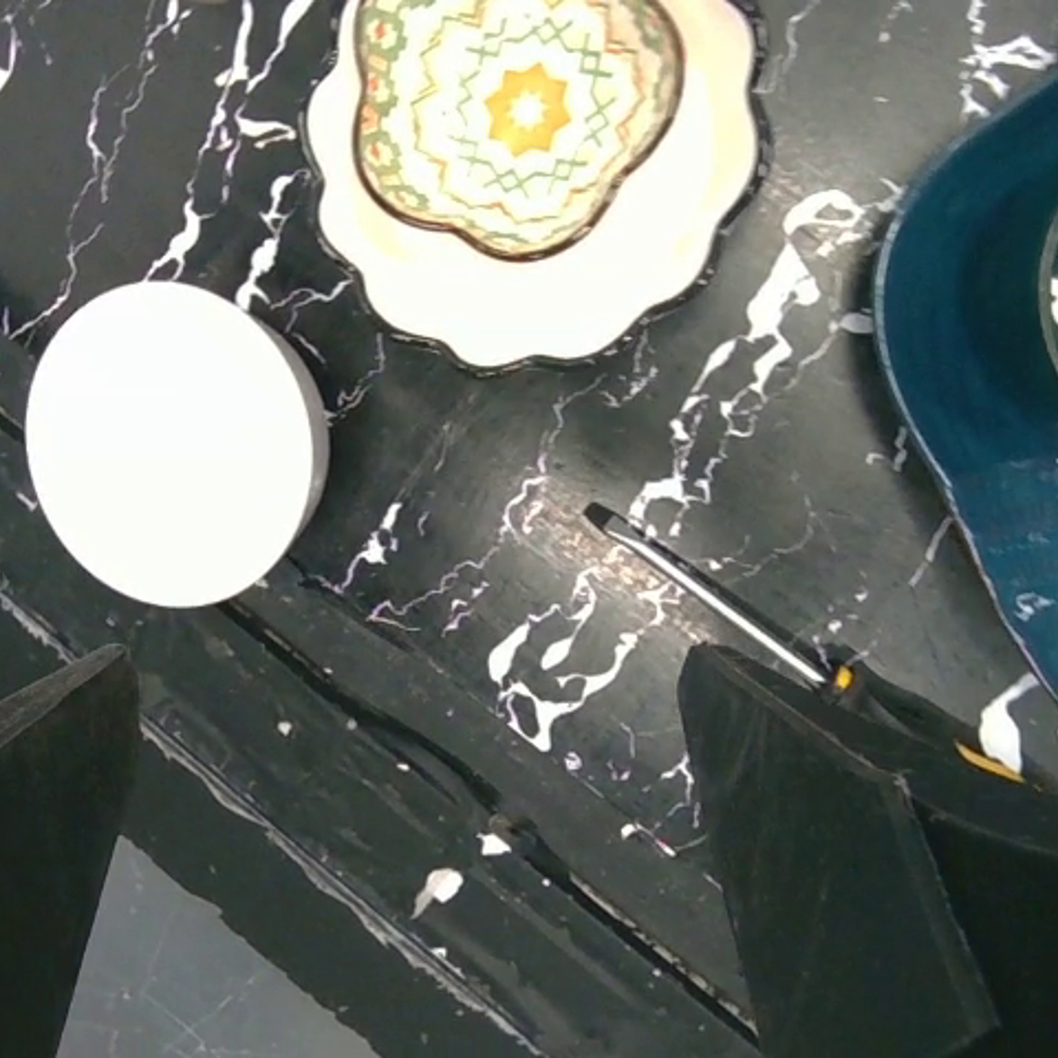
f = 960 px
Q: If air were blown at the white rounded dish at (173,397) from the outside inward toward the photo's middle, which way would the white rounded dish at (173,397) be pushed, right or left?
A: right
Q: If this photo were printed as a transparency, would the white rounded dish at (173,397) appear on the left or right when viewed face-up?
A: left
